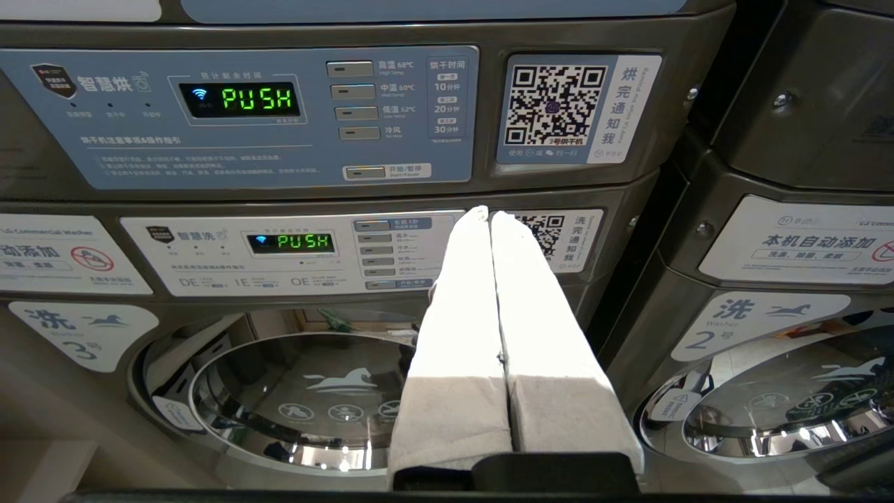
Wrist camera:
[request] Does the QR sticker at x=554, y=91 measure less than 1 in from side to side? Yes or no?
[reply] no
